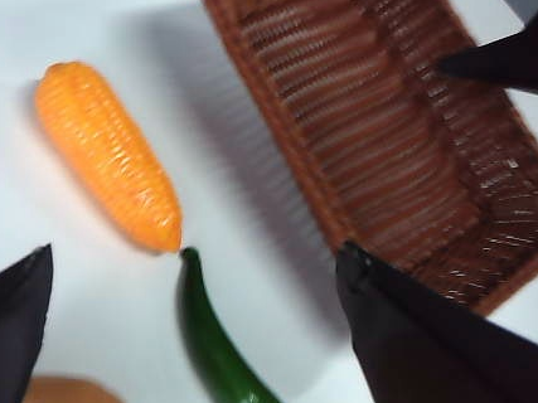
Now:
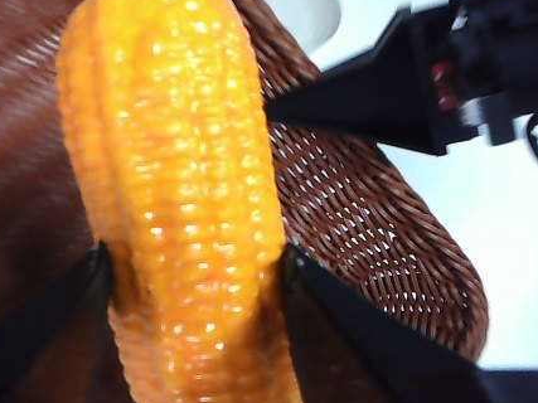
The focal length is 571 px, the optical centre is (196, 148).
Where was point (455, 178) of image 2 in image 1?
hidden
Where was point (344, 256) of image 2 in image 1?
[477, 195]
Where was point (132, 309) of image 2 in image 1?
moved
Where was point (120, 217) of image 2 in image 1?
moved
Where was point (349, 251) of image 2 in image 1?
[484, 191]
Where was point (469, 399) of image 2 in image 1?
on the gripper
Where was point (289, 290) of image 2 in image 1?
on the gripper
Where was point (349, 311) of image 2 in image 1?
on the gripper
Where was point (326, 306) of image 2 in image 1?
on the gripper
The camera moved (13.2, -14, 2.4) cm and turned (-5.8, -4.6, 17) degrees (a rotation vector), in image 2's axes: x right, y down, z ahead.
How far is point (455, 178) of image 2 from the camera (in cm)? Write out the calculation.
Same point in image 1: hidden, so can't triangulate
Depth ≈ 55.0 cm
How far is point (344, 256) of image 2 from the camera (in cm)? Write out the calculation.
Same point in image 1: (477, 195)
Lens distortion: small
Corrected for the turn = (477, 195) rotated by (5.8, 4.6, -17) degrees = (530, 43)
Disparity in y = 43 - 256 = -213 px
Pixels from centre = 43 - 148 = -105 px
Depth = (focal length * move down - pixels from centre * move ahead) / disparity = (571 * (-14) - (-105) * 2.4) / (-213) = (-7994 - (-252)) / (-213) = -7742 / (-213) = 36.3 cm
